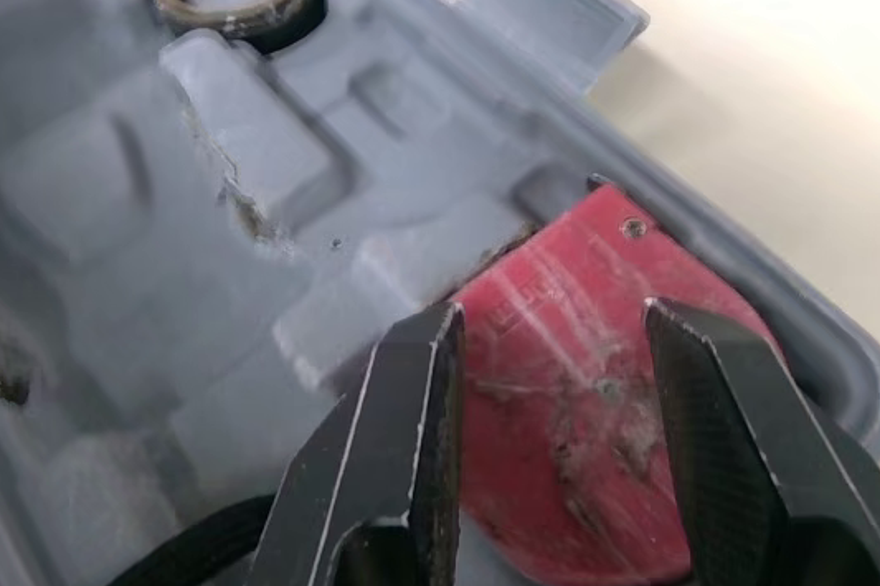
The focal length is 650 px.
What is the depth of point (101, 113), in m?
0.141
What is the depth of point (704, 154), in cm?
13.9
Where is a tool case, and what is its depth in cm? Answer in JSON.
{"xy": [159, 340], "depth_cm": 11.9}
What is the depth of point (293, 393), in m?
0.114
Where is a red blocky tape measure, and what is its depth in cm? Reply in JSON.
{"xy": [567, 477], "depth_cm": 9.5}
